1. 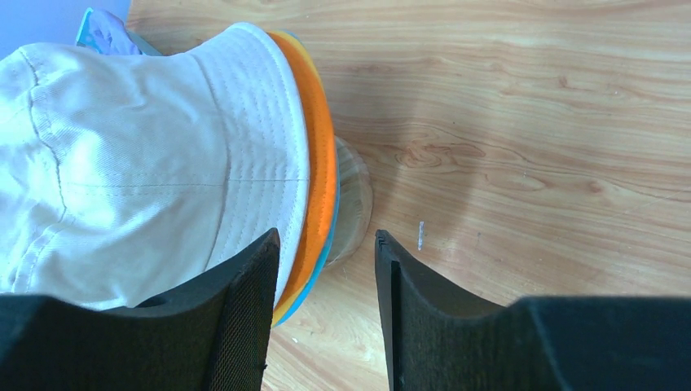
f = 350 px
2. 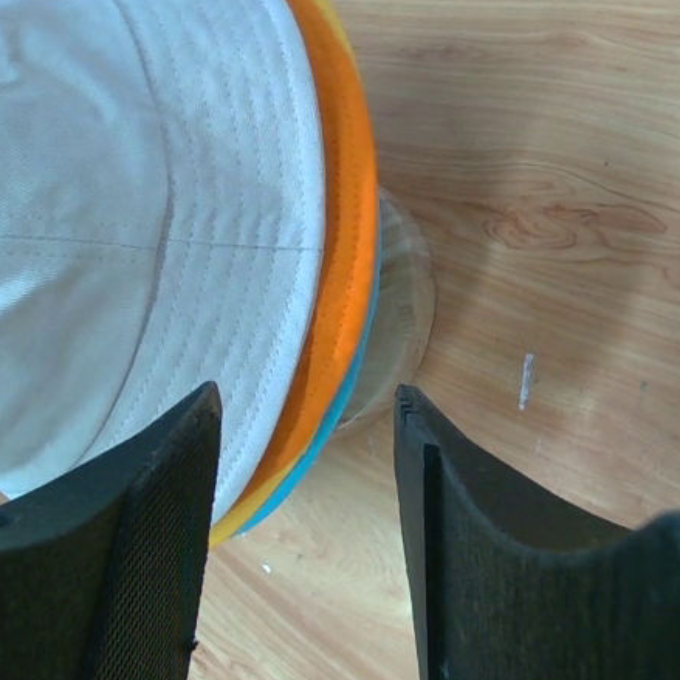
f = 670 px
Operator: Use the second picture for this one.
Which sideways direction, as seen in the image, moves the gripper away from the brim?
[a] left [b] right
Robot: b
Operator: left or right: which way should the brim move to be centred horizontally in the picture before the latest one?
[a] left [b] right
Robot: b
